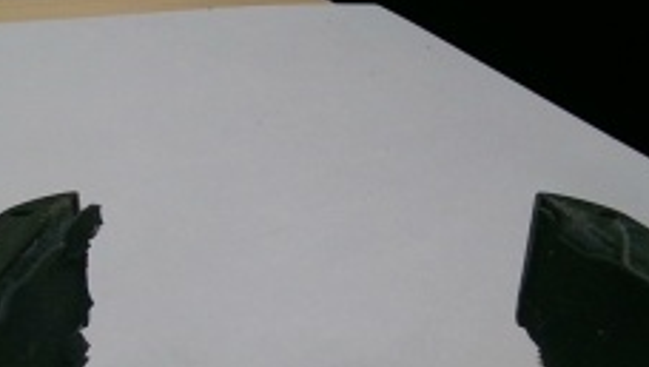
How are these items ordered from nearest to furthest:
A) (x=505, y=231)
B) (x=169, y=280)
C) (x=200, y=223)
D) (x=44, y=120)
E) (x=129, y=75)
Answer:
(x=169, y=280) → (x=200, y=223) → (x=44, y=120) → (x=505, y=231) → (x=129, y=75)

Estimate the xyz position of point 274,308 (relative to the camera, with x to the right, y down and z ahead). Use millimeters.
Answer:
(-20, 49, 238)

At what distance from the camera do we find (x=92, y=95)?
1.089ft

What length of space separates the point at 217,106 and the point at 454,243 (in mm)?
154

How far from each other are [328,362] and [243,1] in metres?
0.417

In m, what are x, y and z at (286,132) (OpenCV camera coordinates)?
(-0.023, -0.029, 0.356)

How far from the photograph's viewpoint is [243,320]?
0.229 m

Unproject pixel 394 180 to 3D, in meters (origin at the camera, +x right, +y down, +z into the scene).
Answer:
(0.037, -0.001, 0.344)

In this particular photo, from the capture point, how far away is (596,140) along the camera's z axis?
18.59 inches

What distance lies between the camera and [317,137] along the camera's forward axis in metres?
0.361

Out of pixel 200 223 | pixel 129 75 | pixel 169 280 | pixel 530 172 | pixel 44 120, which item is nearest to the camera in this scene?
pixel 169 280

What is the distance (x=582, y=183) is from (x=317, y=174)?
0.601 feet

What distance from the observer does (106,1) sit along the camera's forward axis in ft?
1.611

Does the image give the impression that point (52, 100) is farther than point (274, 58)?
No

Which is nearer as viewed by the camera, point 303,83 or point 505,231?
point 505,231

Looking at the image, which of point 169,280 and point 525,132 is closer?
point 169,280

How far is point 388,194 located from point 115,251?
15.0 centimetres

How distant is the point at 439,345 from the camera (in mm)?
248

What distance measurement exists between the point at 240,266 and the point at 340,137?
0.137m

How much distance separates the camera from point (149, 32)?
418 millimetres

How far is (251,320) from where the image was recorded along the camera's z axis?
0.753 ft

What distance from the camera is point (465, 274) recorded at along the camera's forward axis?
292mm
